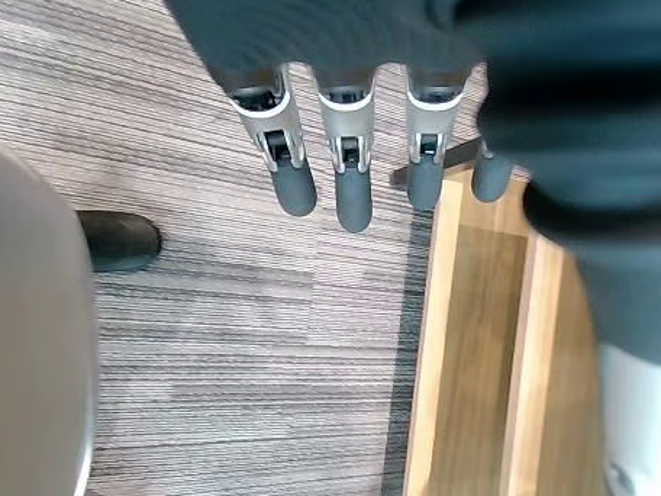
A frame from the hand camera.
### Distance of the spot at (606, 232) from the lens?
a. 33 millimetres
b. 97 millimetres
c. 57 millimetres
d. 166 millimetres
c. 57 millimetres

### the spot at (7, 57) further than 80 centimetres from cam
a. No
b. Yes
a. No

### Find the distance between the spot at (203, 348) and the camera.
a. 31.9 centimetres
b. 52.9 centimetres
b. 52.9 centimetres

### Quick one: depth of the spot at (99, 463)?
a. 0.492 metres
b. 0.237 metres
a. 0.492 metres

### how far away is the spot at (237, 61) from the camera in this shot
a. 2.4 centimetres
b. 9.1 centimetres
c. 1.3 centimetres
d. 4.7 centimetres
b. 9.1 centimetres

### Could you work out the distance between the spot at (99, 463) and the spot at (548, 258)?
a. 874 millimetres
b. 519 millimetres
b. 519 millimetres

